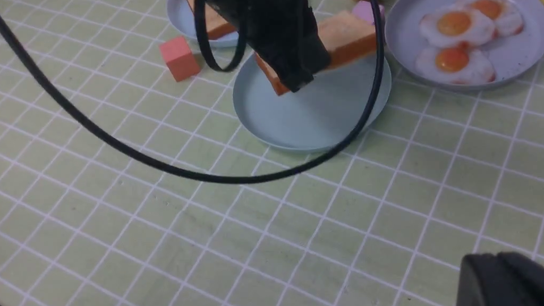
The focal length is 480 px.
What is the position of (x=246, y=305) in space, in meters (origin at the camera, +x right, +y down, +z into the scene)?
(-0.024, 0.144, 0.450)

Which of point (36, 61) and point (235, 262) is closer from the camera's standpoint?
point (235, 262)

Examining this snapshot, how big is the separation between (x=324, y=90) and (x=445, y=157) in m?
0.165

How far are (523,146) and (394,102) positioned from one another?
0.476 ft

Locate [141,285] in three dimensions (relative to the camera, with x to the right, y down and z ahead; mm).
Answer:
(-130, 132, 485)

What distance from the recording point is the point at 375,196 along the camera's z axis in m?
0.489

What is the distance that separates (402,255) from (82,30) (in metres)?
0.574

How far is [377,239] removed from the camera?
1.514 feet

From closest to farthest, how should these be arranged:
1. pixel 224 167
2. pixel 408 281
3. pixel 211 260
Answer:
pixel 408 281 → pixel 211 260 → pixel 224 167

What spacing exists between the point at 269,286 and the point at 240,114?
0.684ft

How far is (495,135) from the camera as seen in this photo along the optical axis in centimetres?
50.2

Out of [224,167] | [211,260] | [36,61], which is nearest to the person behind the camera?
[211,260]

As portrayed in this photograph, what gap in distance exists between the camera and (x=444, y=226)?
455 millimetres

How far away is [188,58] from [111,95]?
119 millimetres

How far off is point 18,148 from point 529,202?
23.40 inches

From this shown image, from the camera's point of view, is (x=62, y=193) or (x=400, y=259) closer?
(x=400, y=259)

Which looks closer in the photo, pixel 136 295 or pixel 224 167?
pixel 136 295

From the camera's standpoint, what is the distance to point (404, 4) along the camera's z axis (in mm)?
624

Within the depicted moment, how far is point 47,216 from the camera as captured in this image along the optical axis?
0.559m

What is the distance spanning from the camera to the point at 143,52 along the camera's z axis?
688 mm

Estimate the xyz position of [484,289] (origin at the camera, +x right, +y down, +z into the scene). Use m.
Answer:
(0.038, 0.025, 0.084)

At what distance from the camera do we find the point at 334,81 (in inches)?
23.04

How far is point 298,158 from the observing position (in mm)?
536
